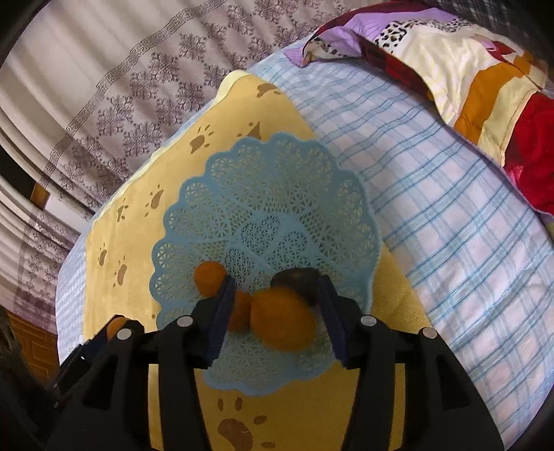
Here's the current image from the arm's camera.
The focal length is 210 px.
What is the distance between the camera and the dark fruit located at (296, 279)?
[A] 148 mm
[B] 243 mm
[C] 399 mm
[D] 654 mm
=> A
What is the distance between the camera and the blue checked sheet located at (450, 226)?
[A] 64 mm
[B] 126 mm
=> B
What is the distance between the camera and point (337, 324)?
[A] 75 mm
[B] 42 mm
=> A
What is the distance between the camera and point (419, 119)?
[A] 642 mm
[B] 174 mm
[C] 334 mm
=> B
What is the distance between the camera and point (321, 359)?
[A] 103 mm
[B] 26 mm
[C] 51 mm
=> A
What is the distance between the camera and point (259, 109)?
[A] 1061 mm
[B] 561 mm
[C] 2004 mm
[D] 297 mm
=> D
